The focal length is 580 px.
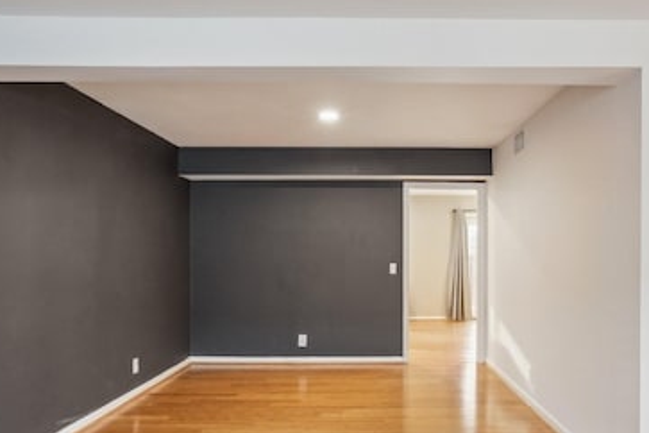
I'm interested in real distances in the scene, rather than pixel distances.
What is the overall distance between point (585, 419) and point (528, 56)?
2066mm

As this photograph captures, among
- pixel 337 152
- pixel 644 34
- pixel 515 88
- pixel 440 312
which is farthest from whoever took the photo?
pixel 440 312

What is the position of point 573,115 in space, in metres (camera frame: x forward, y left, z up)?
(3.52, -1.53, 0.61)

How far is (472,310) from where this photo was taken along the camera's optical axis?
10414mm

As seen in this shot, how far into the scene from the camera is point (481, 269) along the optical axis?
247 inches

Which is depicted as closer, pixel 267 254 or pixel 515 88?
pixel 515 88

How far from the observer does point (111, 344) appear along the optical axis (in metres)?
4.52

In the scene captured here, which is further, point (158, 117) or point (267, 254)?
point (267, 254)

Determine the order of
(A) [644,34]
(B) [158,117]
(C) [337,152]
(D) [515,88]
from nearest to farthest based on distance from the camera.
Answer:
(A) [644,34] → (D) [515,88] → (B) [158,117] → (C) [337,152]

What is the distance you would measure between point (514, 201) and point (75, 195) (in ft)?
11.3

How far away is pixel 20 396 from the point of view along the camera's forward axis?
132 inches

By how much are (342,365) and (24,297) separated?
3.54 metres

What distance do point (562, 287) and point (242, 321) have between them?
3.76 metres

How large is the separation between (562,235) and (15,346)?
3324 millimetres

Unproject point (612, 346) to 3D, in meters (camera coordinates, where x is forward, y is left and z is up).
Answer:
(2.85, -1.50, -0.67)

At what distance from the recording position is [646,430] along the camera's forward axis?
8.24 feet

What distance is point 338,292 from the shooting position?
6.42 m

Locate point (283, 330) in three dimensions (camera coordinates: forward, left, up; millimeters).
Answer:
(6399, 440, -1267)

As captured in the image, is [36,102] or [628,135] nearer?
[628,135]

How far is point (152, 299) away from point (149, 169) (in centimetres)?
117

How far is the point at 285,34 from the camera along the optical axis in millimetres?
2788

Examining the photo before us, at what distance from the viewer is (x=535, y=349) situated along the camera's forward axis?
4275 millimetres

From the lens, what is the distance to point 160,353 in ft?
18.1
